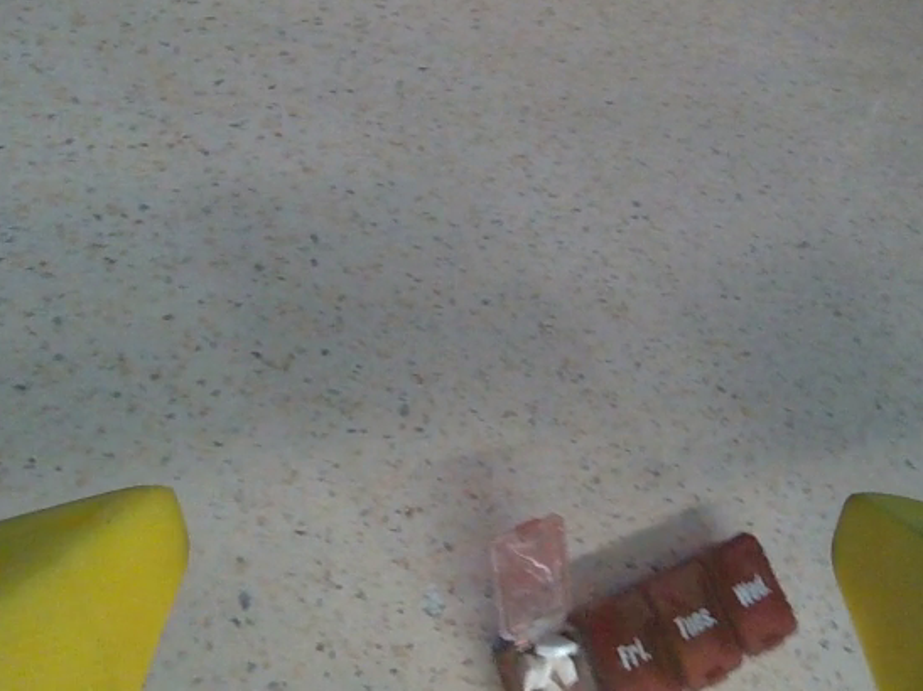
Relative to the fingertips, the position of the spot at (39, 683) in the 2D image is lower.
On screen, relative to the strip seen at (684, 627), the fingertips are higher.
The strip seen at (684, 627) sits 23.5cm from the camera.
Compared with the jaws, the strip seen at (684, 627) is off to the right.
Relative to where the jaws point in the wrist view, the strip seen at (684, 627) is 14.4cm down.
